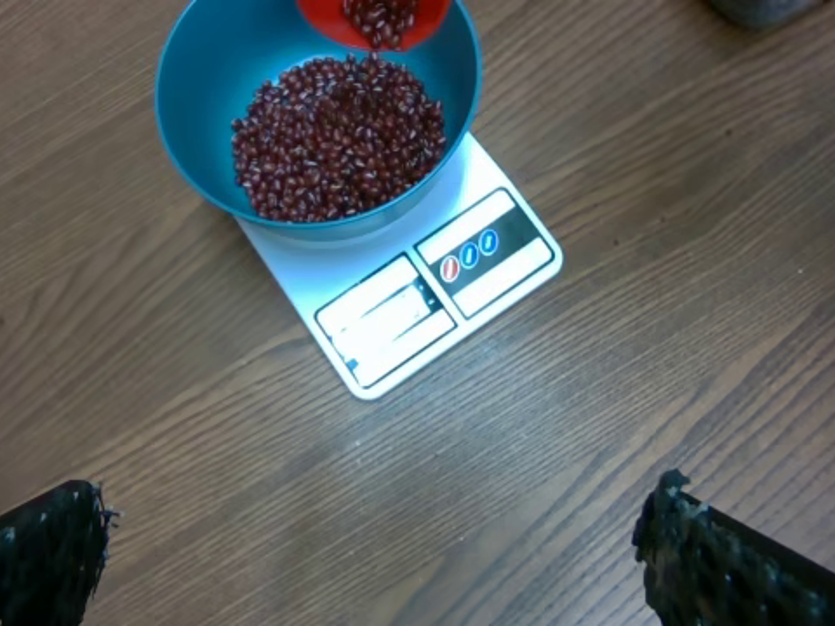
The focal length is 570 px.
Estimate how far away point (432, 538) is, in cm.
32.4
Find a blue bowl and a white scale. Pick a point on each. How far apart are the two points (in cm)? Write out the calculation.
Blue bowl: pixel (240, 40), depth ≈ 33.4 cm
White scale: pixel (395, 289), depth ≈ 34.2 cm
Difference across the image ≈ 17.4 cm
Depth difference = 34.2 - 33.4 = 0.8 cm
Total distance = √(difference across the image² + depth difference²) = √(17.4² + 0.8²) = 17.4 cm
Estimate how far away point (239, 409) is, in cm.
35.3
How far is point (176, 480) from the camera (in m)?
0.346
